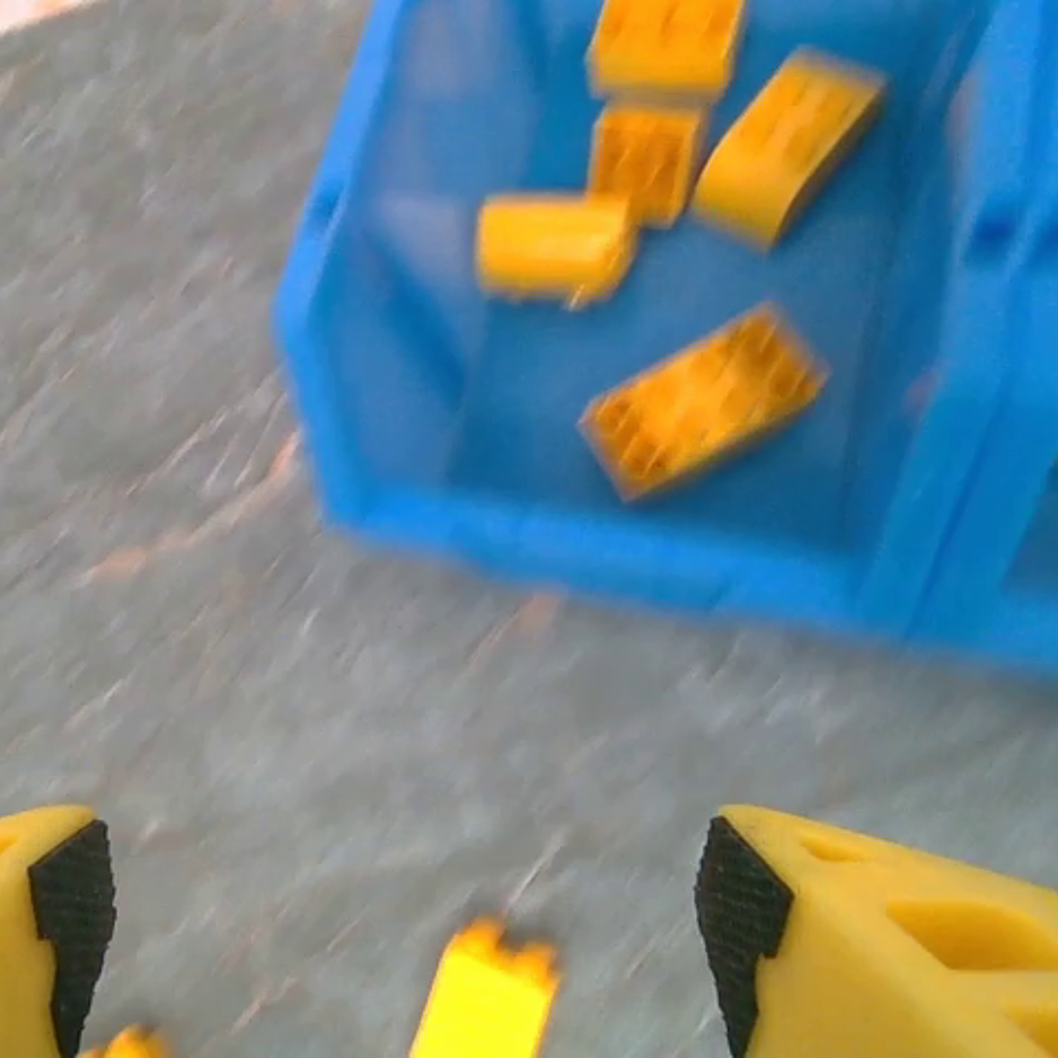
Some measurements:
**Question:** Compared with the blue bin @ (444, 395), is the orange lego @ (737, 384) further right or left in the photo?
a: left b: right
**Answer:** b

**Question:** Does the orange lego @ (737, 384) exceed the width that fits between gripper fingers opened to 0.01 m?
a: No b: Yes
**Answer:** b

